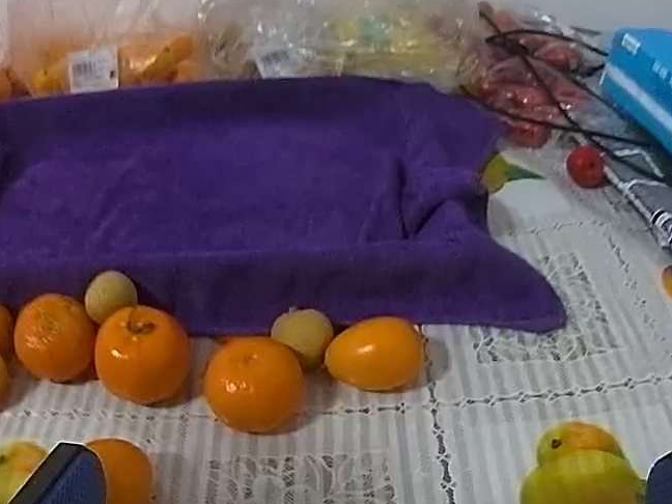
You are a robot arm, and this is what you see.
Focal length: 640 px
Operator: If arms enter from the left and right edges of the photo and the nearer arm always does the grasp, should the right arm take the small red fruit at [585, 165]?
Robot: yes
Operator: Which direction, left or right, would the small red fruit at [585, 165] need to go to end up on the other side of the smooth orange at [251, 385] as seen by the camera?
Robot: left
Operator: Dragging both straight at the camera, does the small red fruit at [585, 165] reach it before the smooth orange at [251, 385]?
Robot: no
